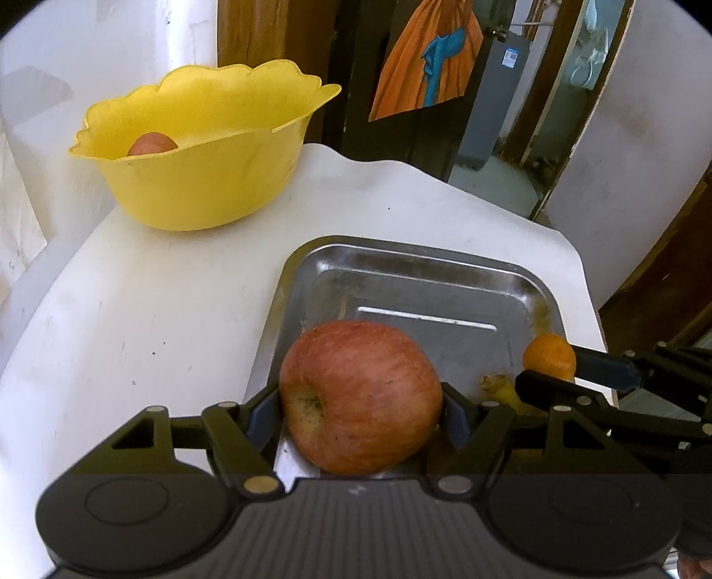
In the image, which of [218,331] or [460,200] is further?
[460,200]

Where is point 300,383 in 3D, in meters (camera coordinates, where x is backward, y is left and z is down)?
(-0.127, 0.023, 0.029)

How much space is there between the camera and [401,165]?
0.336 meters

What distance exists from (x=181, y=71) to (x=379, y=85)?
0.432 m

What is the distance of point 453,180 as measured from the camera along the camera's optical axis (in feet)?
5.103

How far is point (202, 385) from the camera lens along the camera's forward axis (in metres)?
0.175

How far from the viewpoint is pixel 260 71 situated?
0.849ft

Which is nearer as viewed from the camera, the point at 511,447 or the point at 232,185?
the point at 511,447

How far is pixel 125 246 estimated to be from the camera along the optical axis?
22.6 centimetres

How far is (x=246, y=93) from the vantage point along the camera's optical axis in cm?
26.9

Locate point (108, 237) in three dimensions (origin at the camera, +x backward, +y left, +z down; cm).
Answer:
(-22.9, 22.4, -6.5)

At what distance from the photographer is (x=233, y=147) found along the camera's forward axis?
163 millimetres

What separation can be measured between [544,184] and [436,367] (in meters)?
2.082

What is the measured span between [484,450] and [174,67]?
0.433m

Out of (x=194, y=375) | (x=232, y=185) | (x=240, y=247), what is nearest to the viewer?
(x=194, y=375)

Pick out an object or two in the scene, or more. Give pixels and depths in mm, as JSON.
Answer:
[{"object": "white table", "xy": [156, 312], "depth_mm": 197}, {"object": "red apple", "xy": [361, 397], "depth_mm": 115}, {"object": "yellow scalloped bowl", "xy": [200, 147], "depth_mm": 149}, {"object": "steel tray", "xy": [427, 276], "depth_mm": 241}]

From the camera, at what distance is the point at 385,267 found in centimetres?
24.0

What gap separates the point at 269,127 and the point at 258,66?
0.244ft
